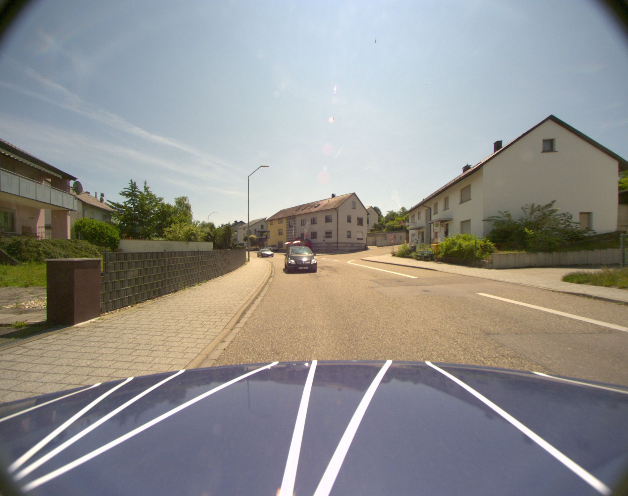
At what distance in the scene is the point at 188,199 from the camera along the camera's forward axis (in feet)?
141

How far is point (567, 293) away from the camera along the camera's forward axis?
252 inches

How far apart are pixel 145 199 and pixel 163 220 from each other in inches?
292

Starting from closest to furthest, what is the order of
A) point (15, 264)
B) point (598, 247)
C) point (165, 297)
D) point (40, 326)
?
point (40, 326), point (165, 297), point (15, 264), point (598, 247)

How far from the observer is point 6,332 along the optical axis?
12.6 ft

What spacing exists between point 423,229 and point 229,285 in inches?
1029

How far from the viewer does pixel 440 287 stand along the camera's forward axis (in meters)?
8.31

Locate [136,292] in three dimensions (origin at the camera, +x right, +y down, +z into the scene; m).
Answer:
(-4.31, 1.02, 5.33)

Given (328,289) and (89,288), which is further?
(328,289)

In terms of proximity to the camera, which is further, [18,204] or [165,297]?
[18,204]

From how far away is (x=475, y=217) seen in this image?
53.7 ft

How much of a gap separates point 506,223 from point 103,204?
51702 millimetres

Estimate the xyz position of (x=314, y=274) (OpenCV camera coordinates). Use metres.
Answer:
(-0.07, 1.39, 12.77)

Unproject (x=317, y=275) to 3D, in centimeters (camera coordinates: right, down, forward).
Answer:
(15, 140, 1251)

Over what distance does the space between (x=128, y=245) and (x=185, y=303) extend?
84.8 ft

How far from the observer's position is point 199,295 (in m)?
6.93

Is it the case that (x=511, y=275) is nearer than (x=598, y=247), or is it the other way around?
(x=511, y=275)

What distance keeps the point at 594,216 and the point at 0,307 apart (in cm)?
2810

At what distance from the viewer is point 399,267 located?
605 inches

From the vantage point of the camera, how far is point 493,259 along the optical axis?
11379 millimetres

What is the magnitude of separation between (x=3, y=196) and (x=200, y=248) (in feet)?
53.2

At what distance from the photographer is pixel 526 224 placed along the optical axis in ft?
46.4

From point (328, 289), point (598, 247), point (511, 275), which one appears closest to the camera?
point (328, 289)
